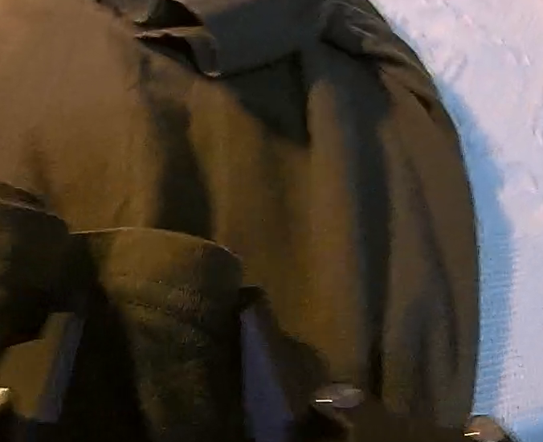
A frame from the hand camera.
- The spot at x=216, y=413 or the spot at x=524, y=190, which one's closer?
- The spot at x=216, y=413
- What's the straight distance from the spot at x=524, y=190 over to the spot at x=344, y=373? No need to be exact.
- 96 millimetres
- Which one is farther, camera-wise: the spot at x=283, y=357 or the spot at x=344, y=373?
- The spot at x=344, y=373
